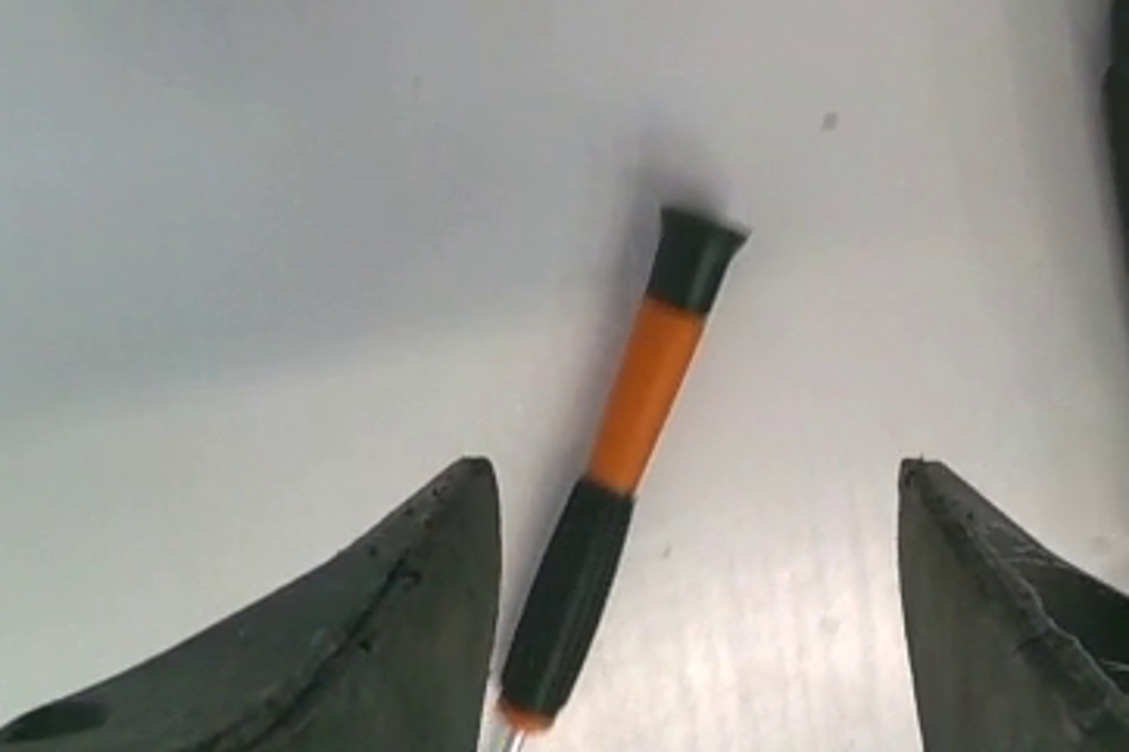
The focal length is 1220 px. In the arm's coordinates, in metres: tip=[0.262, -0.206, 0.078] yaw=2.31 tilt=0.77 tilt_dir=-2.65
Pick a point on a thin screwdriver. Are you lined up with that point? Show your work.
Thin screwdriver: pixel (612, 478)
Where the gripper would land if it went straight down: (621, 405)
Error right in the image ≈ -0.001 m
Error up in the image ≈ -0.014 m
Image right, in the arm's axes = (cos(yaw), sin(yaw)) = (cos(2.31), sin(2.31)) = (-0.674, 0.739)
Image up, in the arm's axes = (-sin(yaw), cos(yaw)) = (-0.739, -0.674)
Move = error right × image right + error up × image up = -0.001 × (-0.674, 0.739) + (-0.014) × (-0.739, -0.674) = (0.011, 0.009) m
Goal = tip + move = (0.262, -0.206) + (0.011, 0.009) = (0.273, -0.197) m
Distance to move = √(0.011² + 0.009²) = 0.014 m
Lined up (within 0.02 m)? 0.014 < 0.02, so yes
